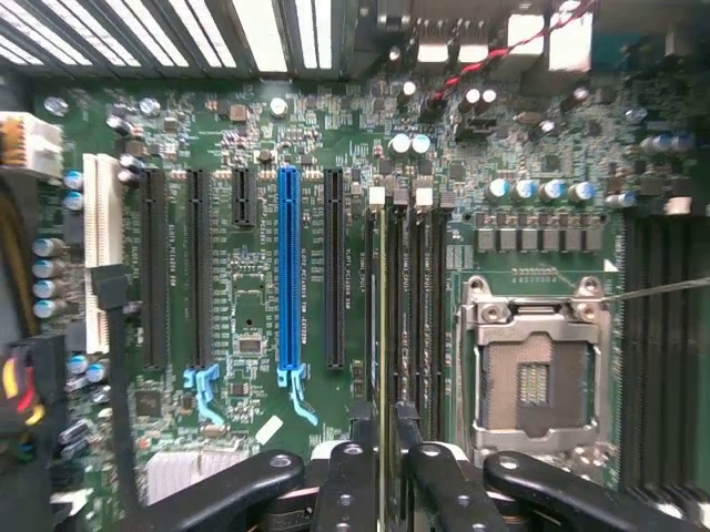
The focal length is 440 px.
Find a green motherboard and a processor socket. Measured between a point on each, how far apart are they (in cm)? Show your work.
Green motherboard: at (256, 166), depth ≈ 20.2 cm
Processor socket: at (533, 378), depth ≈ 20.9 cm
Gap in the image plane ≈ 16.5 cm
Depth gap = 20.9 - 20.2 = 0.7 cm
Distance = √(gap in the image plane² + depth gap²) = √(16.5² + 0.7²) = 16.5 cm
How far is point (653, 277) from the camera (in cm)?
21.0
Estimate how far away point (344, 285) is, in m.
0.20
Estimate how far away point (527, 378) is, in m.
0.21
